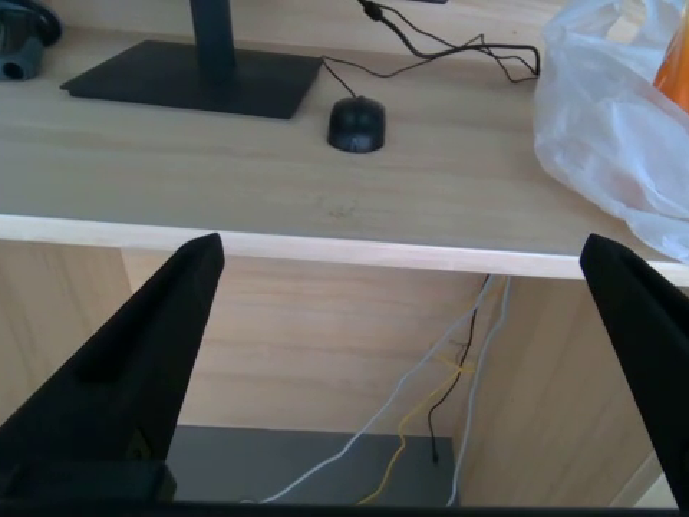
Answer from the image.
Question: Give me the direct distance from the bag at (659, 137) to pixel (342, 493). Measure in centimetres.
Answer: 104.7 centimetres or so.

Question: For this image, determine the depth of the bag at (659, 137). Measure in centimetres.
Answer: The camera is 28.6 centimetres from the bag at (659, 137).

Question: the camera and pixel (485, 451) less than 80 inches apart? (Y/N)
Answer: Y

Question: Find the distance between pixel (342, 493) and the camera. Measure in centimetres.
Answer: The depth is 109.4 centimetres.

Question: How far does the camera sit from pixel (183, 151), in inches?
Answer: About 15.2 inches from the camera.

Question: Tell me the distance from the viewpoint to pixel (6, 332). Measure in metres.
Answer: It's roughly 0.636 metres from the lens.

